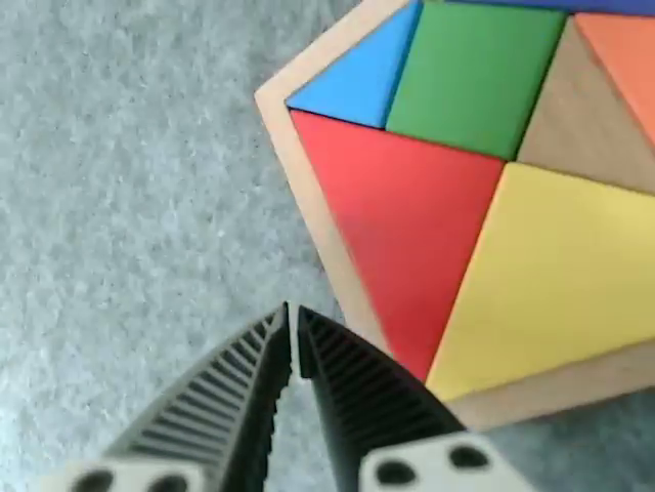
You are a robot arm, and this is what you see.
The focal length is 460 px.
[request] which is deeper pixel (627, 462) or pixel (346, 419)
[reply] pixel (627, 462)
